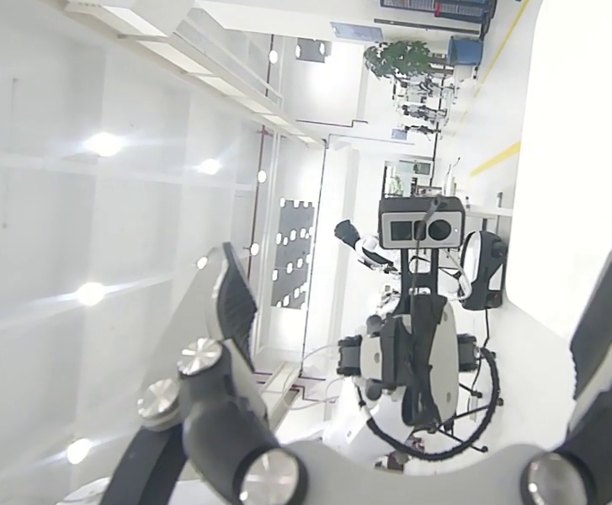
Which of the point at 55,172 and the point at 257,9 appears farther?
the point at 55,172

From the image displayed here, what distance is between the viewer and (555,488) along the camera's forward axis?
0.050 meters

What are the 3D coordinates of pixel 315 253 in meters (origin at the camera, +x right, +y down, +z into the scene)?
(0.287, -0.003, 7.989)

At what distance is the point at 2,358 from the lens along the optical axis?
4.805 meters

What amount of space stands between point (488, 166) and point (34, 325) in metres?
5.102

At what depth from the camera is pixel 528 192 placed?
1.885 feet

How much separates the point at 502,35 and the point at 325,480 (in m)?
4.777

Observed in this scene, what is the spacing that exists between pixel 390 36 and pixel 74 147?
159.59 inches

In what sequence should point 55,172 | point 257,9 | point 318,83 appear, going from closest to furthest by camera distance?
1. point 257,9
2. point 55,172
3. point 318,83

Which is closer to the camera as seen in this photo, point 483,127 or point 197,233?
point 483,127

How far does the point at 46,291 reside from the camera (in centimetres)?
513.8

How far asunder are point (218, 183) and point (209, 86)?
1.639m

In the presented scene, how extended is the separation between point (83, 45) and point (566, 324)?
6.138 m

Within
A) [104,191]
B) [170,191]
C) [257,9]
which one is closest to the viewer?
[257,9]

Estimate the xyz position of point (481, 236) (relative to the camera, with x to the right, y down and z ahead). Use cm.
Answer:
(145.7, -13.1, 286.8)

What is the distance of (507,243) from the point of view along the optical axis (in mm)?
2872

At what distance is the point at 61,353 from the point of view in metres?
5.274

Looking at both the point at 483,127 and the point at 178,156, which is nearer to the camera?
the point at 483,127

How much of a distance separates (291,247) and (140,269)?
287.8 centimetres

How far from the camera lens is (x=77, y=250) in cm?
538.0

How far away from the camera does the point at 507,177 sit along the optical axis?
3000 mm

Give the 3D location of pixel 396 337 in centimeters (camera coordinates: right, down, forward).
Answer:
(4.5, 4.1, 18.2)

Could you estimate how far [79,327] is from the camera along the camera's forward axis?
541.8 centimetres
